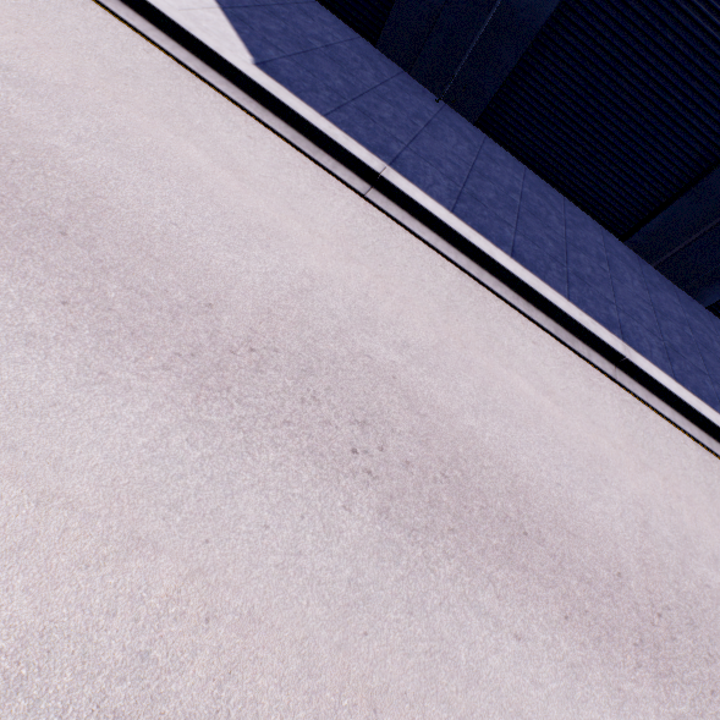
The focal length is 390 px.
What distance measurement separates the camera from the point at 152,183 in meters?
4.04

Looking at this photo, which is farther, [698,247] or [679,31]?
[698,247]

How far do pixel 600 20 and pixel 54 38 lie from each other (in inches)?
389

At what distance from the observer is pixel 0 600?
197 cm

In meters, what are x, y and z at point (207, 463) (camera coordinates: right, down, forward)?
(-1.11, 0.75, 2.81)

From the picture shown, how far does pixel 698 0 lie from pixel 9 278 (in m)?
12.0

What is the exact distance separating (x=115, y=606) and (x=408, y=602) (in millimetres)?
1977

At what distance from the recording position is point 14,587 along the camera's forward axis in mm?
2019

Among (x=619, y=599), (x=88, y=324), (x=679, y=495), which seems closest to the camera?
(x=88, y=324)

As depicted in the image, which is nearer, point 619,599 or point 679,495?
point 619,599

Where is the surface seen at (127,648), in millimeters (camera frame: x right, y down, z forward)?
(-1274, 1580, 2098)

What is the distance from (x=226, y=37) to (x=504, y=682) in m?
8.63

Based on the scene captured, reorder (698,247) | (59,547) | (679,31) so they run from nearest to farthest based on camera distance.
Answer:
(59,547) → (679,31) → (698,247)

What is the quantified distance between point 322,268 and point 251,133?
96.3 inches

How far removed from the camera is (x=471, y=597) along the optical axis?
3228 mm

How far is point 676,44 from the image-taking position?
321 inches

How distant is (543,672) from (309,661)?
80.2 inches

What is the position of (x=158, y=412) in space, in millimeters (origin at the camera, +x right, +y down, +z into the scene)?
(-1484, 386, 2841)

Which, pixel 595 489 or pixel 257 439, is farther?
pixel 595 489

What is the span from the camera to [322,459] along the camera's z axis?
3264 millimetres

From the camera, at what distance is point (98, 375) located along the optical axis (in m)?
2.78

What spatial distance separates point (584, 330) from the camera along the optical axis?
256 inches

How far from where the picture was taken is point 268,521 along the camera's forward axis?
280 centimetres
